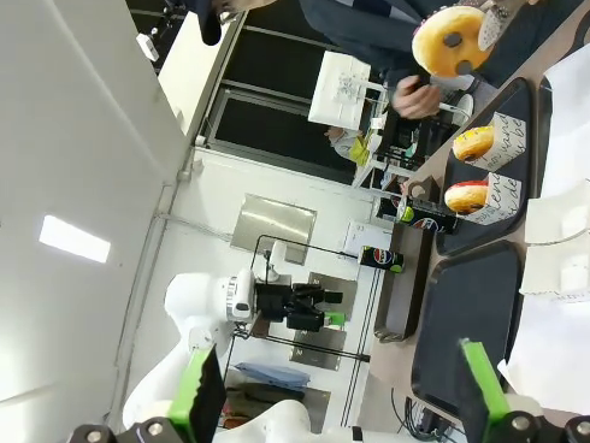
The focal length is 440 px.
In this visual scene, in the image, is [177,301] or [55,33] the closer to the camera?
[177,301]

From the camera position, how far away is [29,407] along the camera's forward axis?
80.57 inches

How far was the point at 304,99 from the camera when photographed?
3.992 metres

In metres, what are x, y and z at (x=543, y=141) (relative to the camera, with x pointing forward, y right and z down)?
(0.524, 0.340, -0.112)

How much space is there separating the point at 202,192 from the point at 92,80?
1.938 meters

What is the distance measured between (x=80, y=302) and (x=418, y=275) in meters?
2.370

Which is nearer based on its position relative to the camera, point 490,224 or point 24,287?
point 490,224

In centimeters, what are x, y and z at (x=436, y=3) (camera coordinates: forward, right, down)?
(62.2, 22.5, -35.7)

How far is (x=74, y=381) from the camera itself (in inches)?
101.28

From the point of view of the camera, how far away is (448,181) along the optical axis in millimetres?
856

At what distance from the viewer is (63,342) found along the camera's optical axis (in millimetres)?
2407

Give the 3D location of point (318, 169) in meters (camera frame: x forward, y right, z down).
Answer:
(4.012, 0.215, -0.485)

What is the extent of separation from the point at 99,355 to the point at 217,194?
176.6 centimetres

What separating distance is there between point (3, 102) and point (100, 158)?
3.179 feet

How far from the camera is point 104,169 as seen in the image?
251.0cm

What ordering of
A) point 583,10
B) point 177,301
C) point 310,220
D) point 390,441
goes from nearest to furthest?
point 583,10 → point 177,301 → point 390,441 → point 310,220

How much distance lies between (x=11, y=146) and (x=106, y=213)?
1100 mm

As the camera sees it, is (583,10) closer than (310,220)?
Yes

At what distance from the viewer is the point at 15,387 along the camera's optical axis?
1.910m

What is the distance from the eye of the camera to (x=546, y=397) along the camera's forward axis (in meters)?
0.363

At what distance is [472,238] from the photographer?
2.270 feet

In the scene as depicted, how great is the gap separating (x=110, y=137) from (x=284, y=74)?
2030 millimetres

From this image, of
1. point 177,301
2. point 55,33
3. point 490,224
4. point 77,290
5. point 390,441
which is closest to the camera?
point 490,224
